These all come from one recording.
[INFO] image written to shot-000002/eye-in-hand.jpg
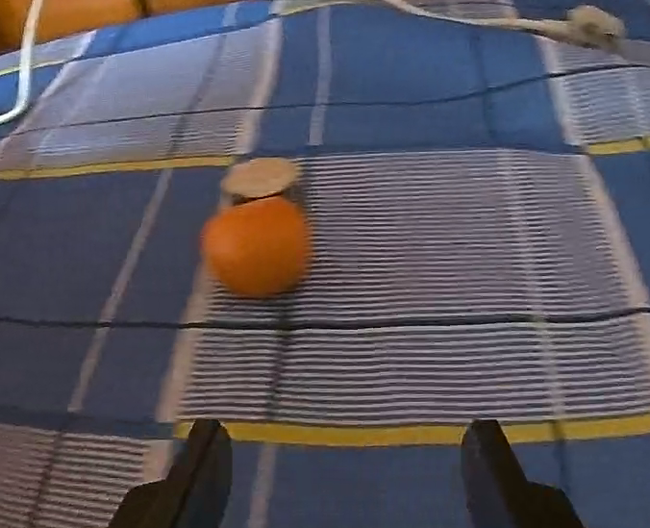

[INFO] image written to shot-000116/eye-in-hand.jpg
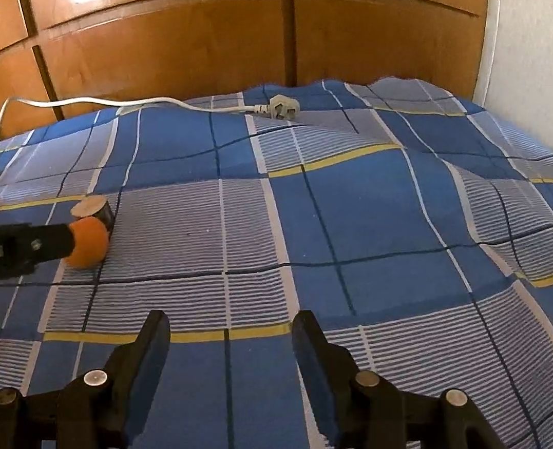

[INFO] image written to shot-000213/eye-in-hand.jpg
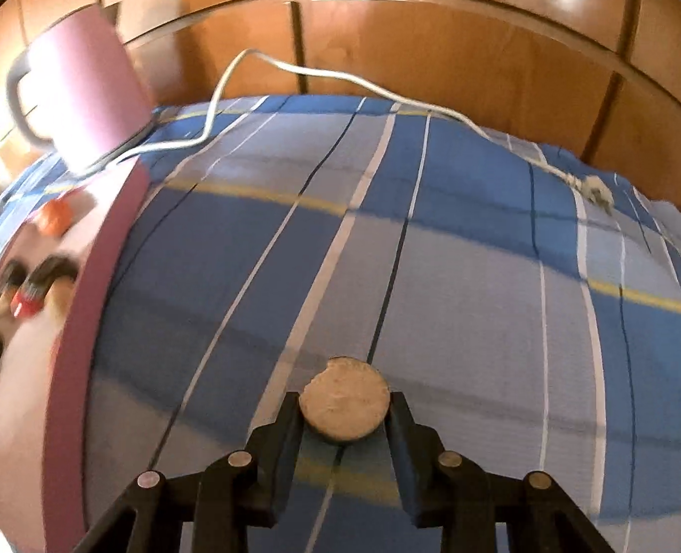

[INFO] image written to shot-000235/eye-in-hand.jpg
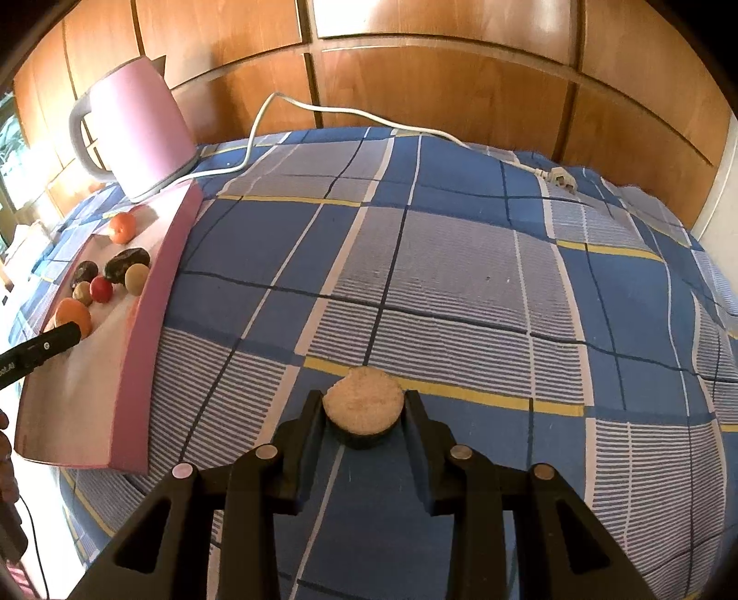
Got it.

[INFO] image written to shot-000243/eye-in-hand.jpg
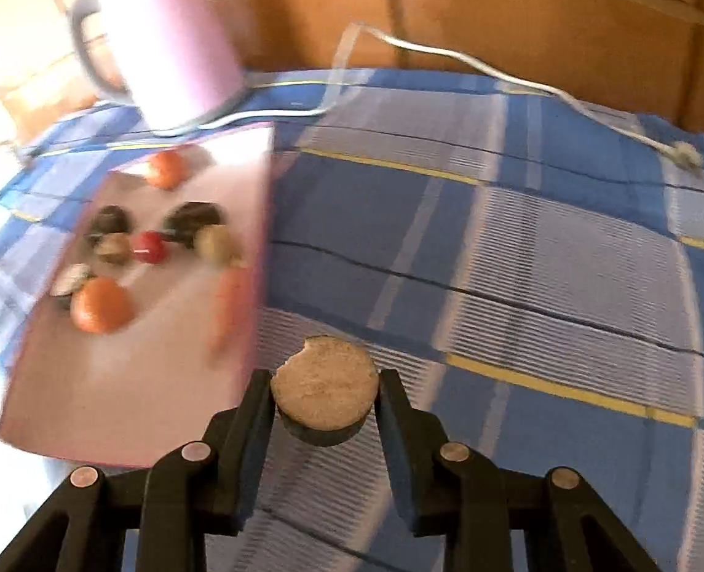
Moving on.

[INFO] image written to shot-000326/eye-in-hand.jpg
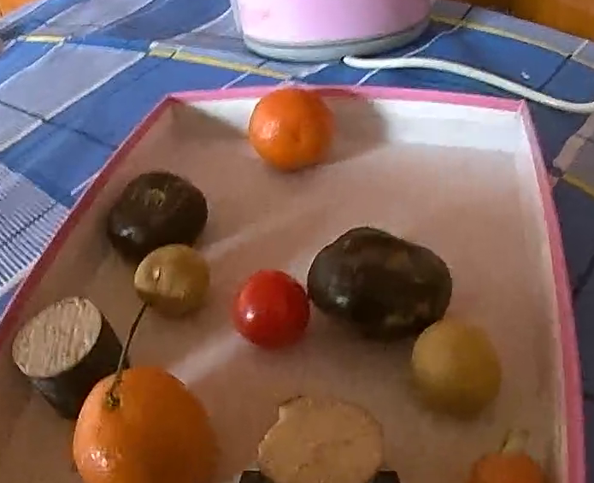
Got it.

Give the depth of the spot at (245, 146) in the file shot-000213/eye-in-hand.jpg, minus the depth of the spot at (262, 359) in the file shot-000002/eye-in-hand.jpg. 2.3 inches
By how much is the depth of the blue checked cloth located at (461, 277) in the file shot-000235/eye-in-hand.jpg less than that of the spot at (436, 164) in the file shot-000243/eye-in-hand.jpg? 4.6 inches
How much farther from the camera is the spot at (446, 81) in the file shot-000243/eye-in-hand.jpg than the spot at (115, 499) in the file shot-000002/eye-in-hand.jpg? 8.3 inches
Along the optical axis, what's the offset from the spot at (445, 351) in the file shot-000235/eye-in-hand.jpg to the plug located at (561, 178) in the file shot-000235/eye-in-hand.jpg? 3.3 inches
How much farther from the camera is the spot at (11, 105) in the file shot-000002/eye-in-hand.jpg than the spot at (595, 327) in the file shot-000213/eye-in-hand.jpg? 9.8 inches
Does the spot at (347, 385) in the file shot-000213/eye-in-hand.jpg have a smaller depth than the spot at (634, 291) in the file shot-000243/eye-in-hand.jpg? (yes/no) Yes
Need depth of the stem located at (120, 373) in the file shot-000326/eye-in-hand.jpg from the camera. 5.5 inches
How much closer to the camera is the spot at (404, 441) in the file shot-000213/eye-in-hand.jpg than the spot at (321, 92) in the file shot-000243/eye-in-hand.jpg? 13.2 inches
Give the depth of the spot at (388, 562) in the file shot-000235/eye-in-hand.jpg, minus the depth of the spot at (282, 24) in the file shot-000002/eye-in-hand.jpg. -11.8 inches
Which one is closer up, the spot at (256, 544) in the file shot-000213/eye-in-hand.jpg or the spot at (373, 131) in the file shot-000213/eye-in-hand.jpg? The spot at (256, 544) in the file shot-000213/eye-in-hand.jpg
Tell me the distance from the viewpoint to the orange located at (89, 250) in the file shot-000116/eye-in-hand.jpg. 7.6 inches
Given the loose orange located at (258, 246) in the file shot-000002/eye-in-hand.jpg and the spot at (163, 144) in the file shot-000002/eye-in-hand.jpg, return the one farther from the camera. The spot at (163, 144) in the file shot-000002/eye-in-hand.jpg
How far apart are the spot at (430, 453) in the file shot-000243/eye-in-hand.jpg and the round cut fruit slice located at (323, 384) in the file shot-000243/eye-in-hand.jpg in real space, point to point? 1.6 inches
